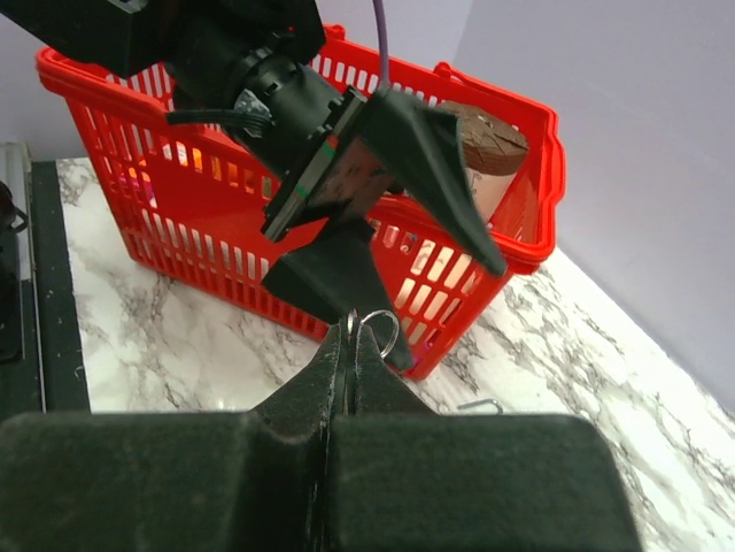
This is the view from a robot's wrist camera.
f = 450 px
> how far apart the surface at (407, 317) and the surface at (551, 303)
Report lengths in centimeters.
Around 32.9 cm.
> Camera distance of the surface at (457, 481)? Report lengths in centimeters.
3.1 cm.
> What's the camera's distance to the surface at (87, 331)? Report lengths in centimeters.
It's roughly 46.4 cm from the lens.
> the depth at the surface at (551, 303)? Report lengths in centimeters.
Roughly 67.0 cm from the viewpoint.
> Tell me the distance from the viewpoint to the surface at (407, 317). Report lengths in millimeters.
Looks like 439 mm.
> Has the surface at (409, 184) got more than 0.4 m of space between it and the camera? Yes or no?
No.
